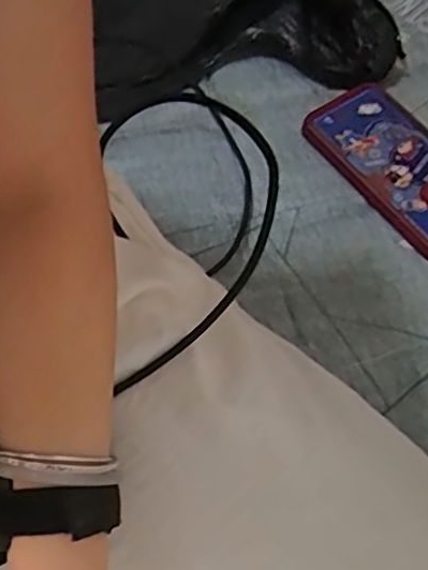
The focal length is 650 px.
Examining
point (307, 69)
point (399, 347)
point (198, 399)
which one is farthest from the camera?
point (307, 69)

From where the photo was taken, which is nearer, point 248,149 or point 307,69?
point 248,149

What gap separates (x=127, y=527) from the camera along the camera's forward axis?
0.35 meters

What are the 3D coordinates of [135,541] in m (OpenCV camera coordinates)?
(-0.043, 0.144, 0.348)

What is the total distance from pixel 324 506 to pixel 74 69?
0.828ft

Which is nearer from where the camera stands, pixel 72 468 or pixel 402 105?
pixel 72 468

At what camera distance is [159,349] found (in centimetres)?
35.9

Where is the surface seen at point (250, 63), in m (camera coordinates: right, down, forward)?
(0.028, -0.187, 0.602)

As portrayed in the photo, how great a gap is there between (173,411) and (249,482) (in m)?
0.06

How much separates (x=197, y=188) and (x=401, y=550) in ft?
1.02

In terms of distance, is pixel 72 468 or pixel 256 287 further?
pixel 256 287

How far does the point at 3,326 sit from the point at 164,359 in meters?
0.10

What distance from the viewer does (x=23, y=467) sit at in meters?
0.27

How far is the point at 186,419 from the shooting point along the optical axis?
0.35 meters

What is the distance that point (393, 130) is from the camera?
57.2 cm

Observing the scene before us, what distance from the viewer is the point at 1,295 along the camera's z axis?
0.28 meters

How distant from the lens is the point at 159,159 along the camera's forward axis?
55.3cm

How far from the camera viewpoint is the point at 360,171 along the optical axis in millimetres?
554

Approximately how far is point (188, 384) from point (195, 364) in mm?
12

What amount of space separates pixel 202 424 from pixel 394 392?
187 millimetres

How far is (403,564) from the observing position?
363mm

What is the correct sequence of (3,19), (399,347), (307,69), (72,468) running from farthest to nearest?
(307,69), (399,347), (72,468), (3,19)

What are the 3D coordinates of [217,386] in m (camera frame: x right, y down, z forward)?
(0.001, 0.056, 0.354)
